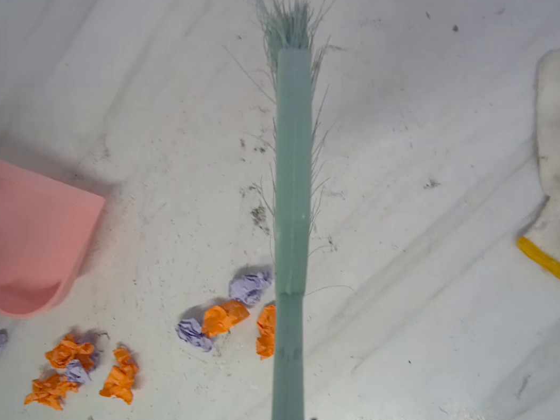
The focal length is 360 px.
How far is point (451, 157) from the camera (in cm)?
30.3
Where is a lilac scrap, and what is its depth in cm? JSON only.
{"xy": [188, 329], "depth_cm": 34.5}
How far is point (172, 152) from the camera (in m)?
0.368
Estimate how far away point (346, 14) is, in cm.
32.7
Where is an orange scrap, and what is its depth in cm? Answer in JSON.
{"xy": [117, 387], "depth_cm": 36.4}
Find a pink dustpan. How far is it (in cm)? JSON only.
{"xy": [15, 228], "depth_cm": 37.5}
